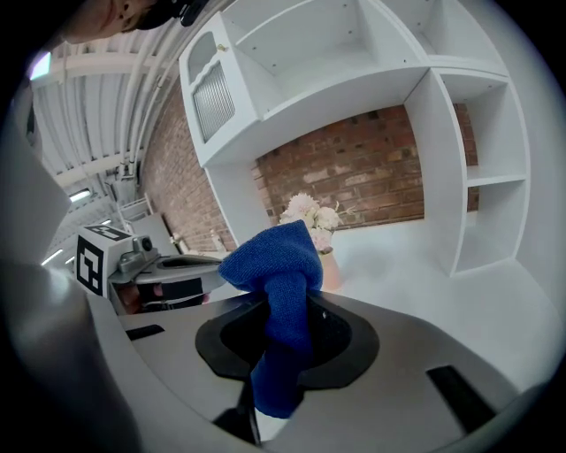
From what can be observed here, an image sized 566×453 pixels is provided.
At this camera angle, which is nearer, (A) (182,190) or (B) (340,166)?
(B) (340,166)

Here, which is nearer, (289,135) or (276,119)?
(276,119)

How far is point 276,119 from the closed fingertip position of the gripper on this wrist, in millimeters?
366

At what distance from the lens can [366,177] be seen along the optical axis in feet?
1.60

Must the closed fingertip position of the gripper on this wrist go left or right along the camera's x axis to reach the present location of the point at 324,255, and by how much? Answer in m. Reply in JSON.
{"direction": "right", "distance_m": 0.102}

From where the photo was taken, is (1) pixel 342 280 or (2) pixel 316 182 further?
(2) pixel 316 182

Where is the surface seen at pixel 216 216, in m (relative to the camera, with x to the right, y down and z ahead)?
(-0.597, -0.071, 1.032)

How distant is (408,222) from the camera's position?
1.355 ft

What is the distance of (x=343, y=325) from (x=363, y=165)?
1.897 ft

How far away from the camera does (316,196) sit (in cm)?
61.7

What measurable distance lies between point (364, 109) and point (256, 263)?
528 millimetres

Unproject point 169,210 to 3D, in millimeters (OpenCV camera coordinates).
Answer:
(-1699, -212, 1539)

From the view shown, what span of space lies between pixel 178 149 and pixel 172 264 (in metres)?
1.41

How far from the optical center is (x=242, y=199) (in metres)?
0.56

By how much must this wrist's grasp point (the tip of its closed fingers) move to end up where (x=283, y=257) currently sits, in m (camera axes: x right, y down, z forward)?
(0.004, -0.030, -0.016)

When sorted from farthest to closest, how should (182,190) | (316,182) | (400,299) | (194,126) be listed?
(182,190), (316,182), (194,126), (400,299)

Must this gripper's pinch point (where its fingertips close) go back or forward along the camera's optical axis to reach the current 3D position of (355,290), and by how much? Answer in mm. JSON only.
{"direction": "forward", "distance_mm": 229}

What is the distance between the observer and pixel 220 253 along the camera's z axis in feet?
3.66

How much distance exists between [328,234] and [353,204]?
16.19 inches

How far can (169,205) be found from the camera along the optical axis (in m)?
1.48

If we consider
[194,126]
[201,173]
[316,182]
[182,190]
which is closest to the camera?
[194,126]

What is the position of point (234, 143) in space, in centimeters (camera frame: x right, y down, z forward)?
(-15.9, -24.2, 34.8)

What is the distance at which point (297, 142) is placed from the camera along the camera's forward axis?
54.6 cm

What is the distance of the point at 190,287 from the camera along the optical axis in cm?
11.3

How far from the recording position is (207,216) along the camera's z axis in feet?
3.60

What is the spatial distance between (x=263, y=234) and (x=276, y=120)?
339 mm

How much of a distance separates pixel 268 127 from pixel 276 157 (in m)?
0.30
